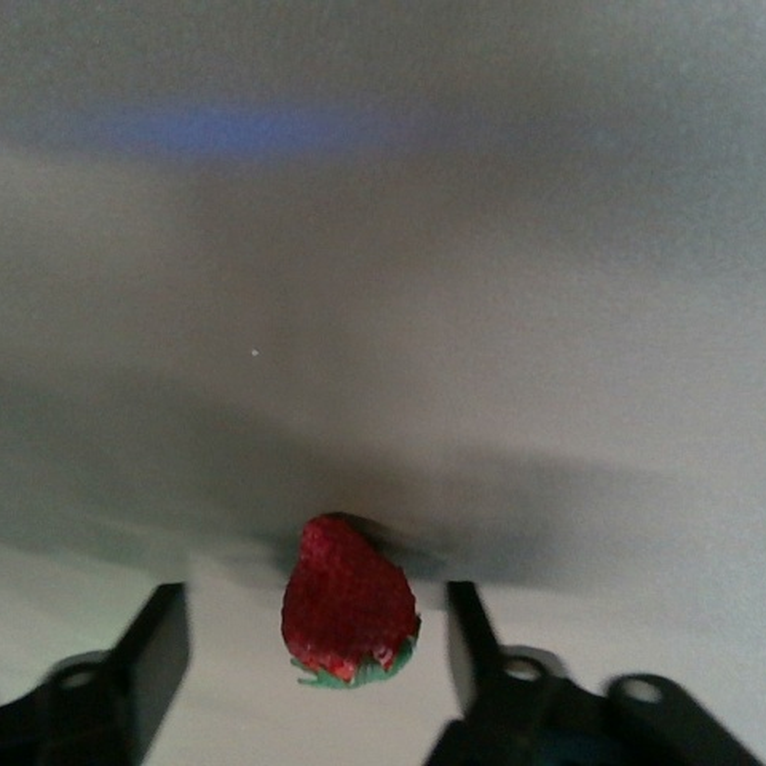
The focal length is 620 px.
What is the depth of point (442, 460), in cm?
13.4
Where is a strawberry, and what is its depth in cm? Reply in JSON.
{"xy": [348, 602], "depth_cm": 14.1}
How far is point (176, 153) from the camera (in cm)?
9.9
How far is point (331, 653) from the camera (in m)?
0.14
